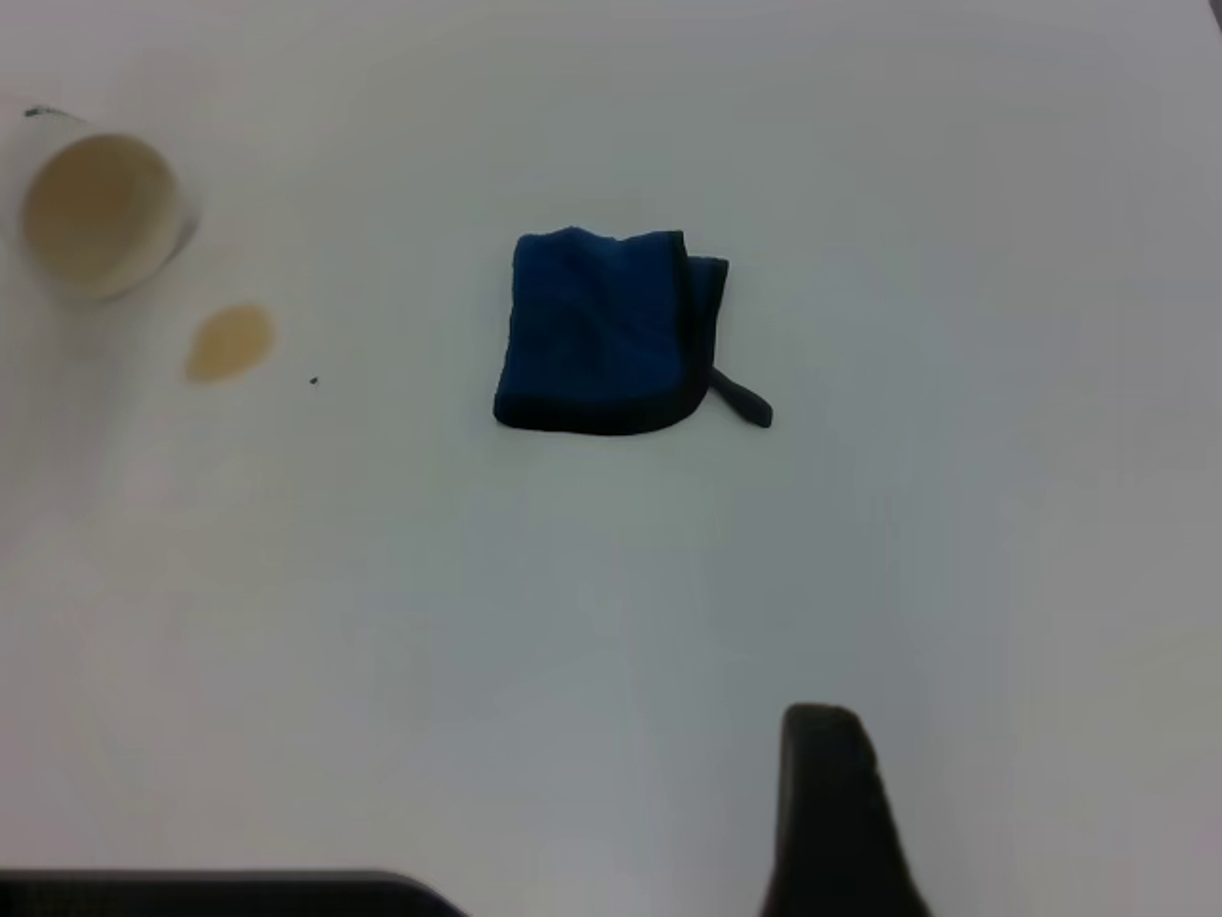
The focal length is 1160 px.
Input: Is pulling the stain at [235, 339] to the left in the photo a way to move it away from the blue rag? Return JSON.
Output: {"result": "yes"}
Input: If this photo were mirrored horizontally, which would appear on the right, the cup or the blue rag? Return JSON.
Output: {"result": "the cup"}
